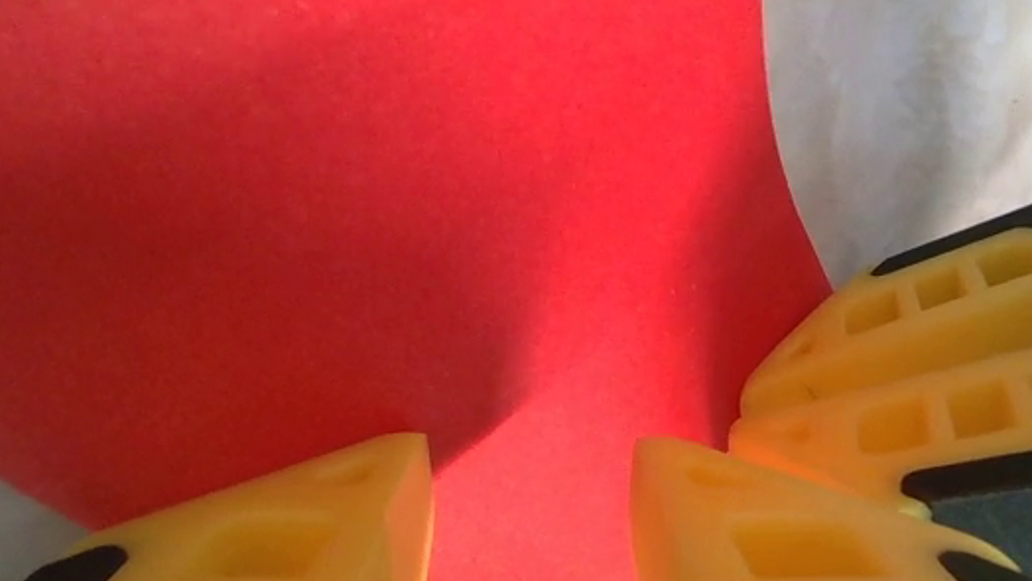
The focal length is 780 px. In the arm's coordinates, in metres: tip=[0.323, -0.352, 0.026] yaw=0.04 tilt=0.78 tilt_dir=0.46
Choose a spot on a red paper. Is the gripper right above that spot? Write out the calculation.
Red paper: at (335, 97)
Spot straight below the gripper: (480, 441)
Error right in the image ≈ -0.018 m
Error up in the image ≈ 0.046 m
Image right, in the arm's axes = (cos(yaw), sin(yaw)) = (cos(0.04), sin(0.04)) = (0.999, 0.040)
Image up, in the arm's axes = (-sin(yaw), cos(yaw)) = (-0.040, 0.999)
Move = error right × image right + error up × image up = -0.018 × (0.999, 0.040) + 0.046 × (-0.040, 0.999) = (-0.020, 0.045) m
Goal = tip + move = (0.323, -0.352) + (-0.020, 0.045) = (0.303, -0.307) m
Distance to move = √((-0.020)² + 0.045²) = 0.049 m
Lined up (within 0.02 m)? 0.049 ≥ 0.02, so no
